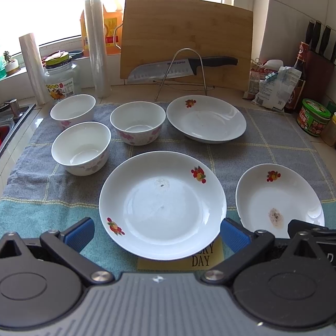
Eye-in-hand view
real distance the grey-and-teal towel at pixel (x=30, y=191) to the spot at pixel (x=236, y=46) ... 59 cm
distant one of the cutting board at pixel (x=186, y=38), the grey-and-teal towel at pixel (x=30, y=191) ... the cutting board
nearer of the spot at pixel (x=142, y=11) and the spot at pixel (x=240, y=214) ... the spot at pixel (x=240, y=214)
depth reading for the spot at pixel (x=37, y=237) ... 24 cm
